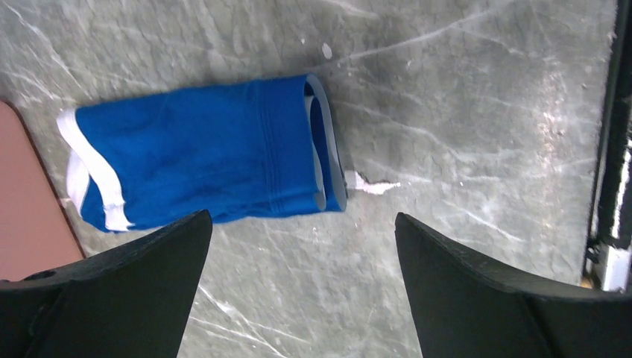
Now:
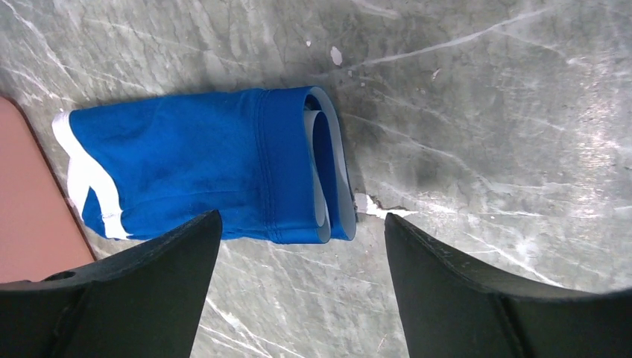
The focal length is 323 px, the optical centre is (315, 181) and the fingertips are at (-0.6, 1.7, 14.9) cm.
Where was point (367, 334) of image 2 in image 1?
[357, 306]
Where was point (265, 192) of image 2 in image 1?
[270, 167]
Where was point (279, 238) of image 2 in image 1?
[281, 210]
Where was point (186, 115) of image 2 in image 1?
[194, 105]
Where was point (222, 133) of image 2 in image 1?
[229, 119]
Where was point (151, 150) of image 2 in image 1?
[156, 140]
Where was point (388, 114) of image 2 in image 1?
[372, 99]
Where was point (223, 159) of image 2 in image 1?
[228, 142]
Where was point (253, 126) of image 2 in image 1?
[258, 110]
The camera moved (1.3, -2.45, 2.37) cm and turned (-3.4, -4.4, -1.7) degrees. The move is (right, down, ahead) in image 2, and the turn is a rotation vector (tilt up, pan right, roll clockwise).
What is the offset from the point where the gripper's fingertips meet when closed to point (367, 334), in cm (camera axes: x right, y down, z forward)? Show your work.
Match in image 1: (357, 306)
Lens distortion: small
With the camera's turn undone = (357, 306) rotated by (3.4, 4.4, 1.7) degrees = (378, 287)
Shift in y = 287 - 334 = -47 px
Pixels from centre = 287 - 181 = 106 px
Depth = (focal length × move down - pixels from centre × move ahead) / shift = (323 × (-2.45) - 106 × 2.37) / (-47) = (-791.35 - 251.22) / (-47) = -1042.57 / (-47) = 22.2 cm
Right of the camera = (x - centre x) × depth / focal length = (367 - 315) × 22.2 / 323 = 3.6 cm
Down from the camera = (y - centre y) × depth / focal length = (334 - 181) × 22.2 / 323 = 10.5 cm
From the fingertips = (right, down, depth) - fingertips = (3.6, 10.5, 22.2) - (-0.6, 1.7, 14.9) = (4.2, 8.8, 7.3) cm
Between the fingers? no
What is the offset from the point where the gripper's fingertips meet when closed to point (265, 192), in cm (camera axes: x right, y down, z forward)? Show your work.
Match in image 1: (270, 167)
Lens distortion: small
With the camera's turn undone = (270, 167) rotated by (3.4, 4.4, 1.7) degrees = (296, 147)
Shift in y = 147 - 192 = -45 px
Pixels from centre = 147 - 181 = -34 px
Depth = (focal length × move down - pixels from centre × move ahead) / shift = (323 × (-2.45) - (-34) × 2.37) / (-45) = (-791.35 - (-80.58)) / (-45) = -710.77 / (-45) = 15.8 cm
Right of the camera = (x - centre x) × depth / focal length = (265 - 315) × 15.8 / 323 = -2.4 cm
Down from the camera = (y - centre y) × depth / focal length = (192 - 181) × 15.8 / 323 = 0.5 cm
From the fingertips = (right, down, depth) - fingertips = (-2.4, 0.5, 15.8) - (-0.6, 1.7, 14.9) = (-1.8, -1.2, 0.9) cm
Between the fingers? maybe
